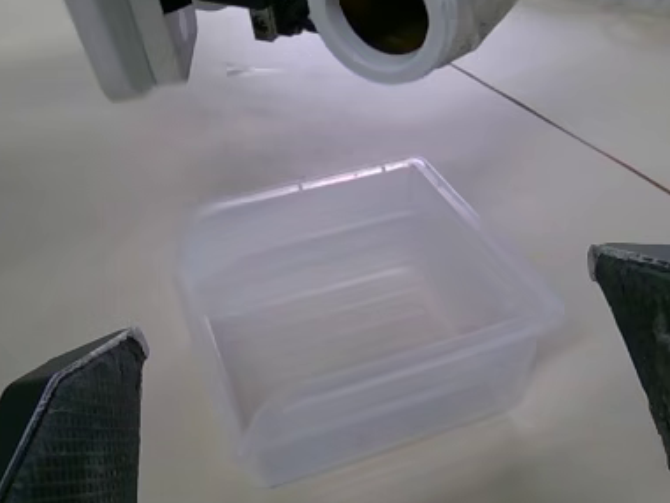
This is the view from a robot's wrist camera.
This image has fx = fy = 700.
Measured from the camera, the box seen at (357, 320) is 10.2 in away.
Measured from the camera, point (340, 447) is 7.9 in away.
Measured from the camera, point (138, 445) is 3.7 in away.
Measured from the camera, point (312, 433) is 7.6 in away.
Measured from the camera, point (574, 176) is 13.3 in away.
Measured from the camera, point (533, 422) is 9.0 in away.
